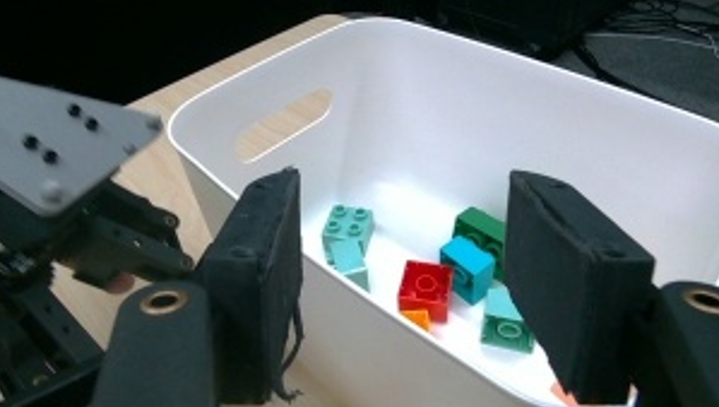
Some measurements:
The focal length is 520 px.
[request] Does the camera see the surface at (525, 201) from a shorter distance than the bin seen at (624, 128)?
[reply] yes
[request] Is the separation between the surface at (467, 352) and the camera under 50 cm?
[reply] yes
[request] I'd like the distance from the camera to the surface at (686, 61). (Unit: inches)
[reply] It's 68.5 in away.
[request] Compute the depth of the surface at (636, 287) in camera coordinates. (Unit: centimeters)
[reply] That's 7.1 cm.
